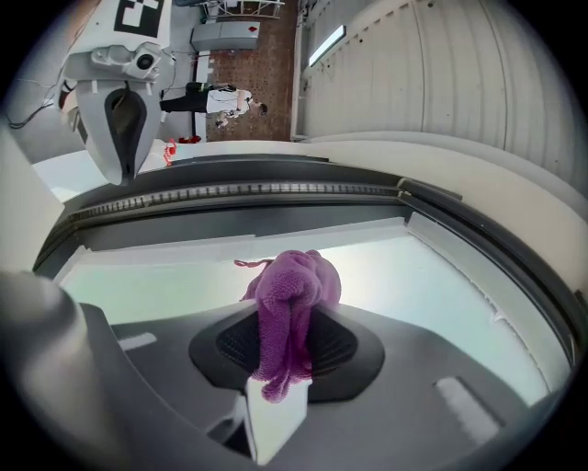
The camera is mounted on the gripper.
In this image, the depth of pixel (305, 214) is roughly 21.3 centimetres.
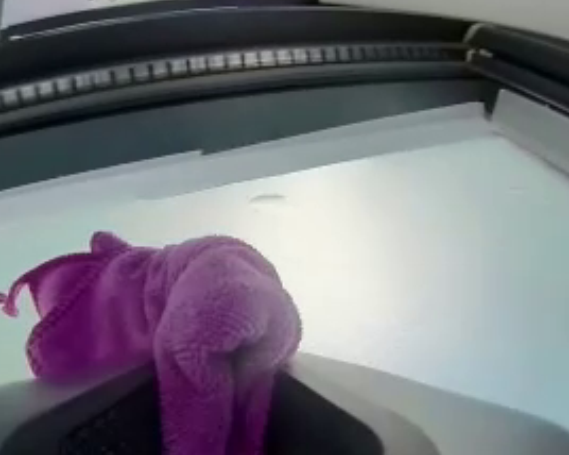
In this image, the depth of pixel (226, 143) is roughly 25.5 centimetres.
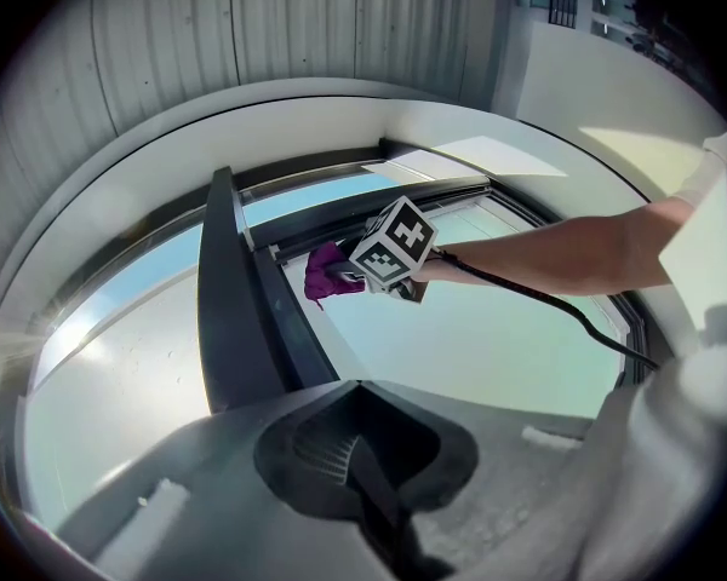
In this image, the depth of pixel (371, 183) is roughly 75.4 centimetres.
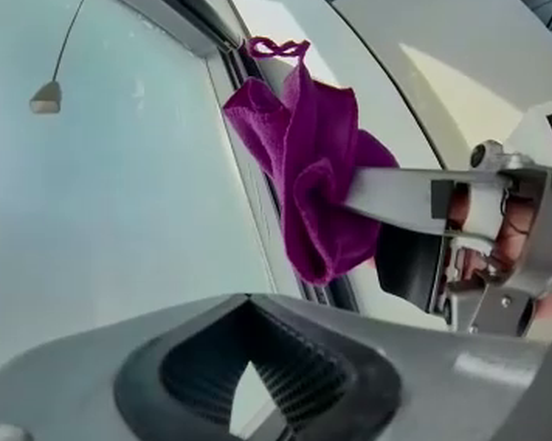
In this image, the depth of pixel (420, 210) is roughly 11.3 centimetres.
